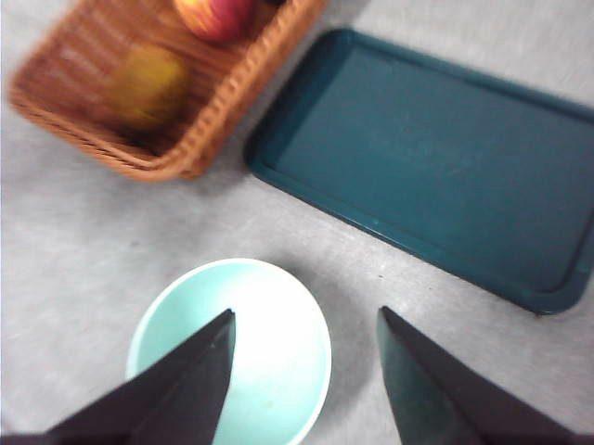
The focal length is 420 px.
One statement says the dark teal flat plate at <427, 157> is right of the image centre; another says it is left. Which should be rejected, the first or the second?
The second.

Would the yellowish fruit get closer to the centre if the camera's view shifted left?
Yes.

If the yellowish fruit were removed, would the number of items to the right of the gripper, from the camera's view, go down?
No.

